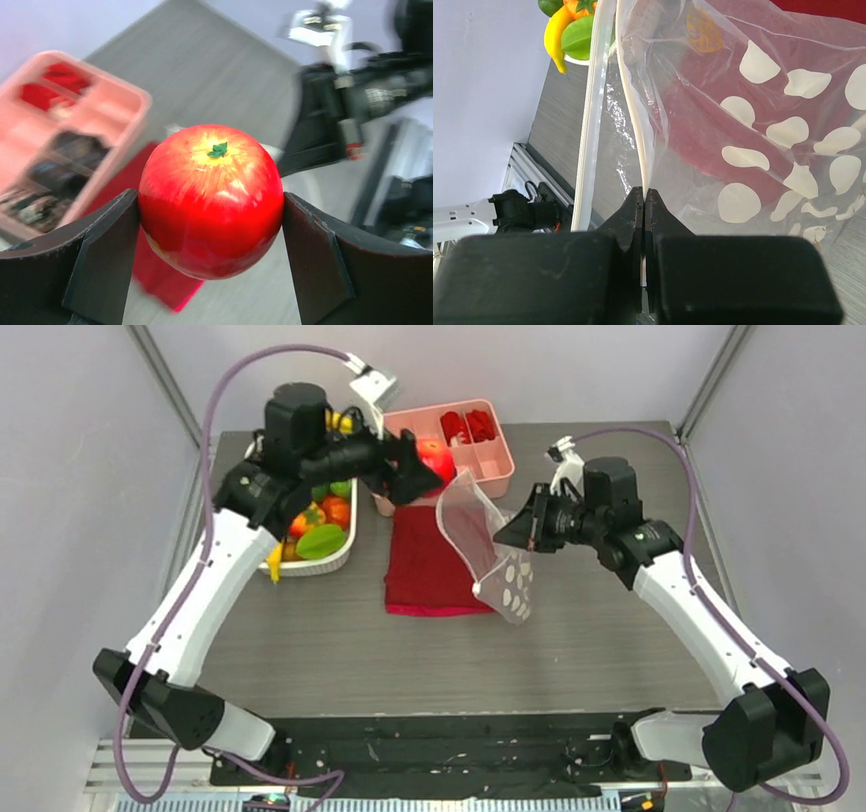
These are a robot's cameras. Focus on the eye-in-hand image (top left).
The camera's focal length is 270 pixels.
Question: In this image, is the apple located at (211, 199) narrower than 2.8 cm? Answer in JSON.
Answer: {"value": false}

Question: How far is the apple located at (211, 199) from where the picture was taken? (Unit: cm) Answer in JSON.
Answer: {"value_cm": 10.9}

